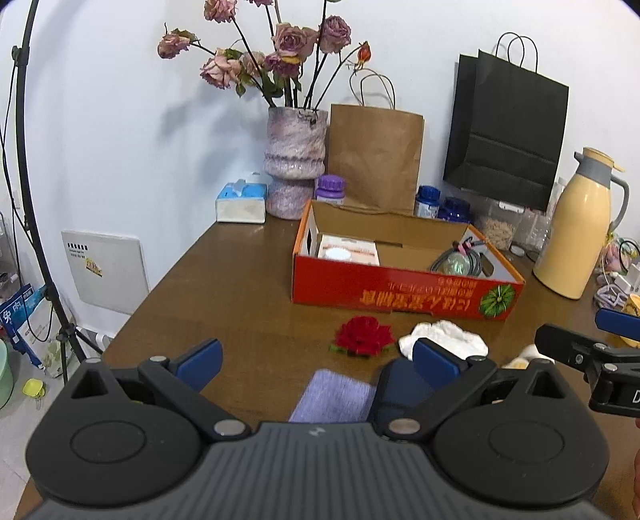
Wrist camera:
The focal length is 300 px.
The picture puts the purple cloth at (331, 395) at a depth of 25.3 cm.
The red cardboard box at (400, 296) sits 36.3 cm from the camera.
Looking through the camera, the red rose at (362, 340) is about 29.1 cm away.
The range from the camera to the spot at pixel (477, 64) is 44.5 cm.
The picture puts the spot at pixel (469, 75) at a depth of 48.4 cm.
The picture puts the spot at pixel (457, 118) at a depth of 56.2 cm.
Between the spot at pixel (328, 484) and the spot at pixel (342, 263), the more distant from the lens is the spot at pixel (342, 263).
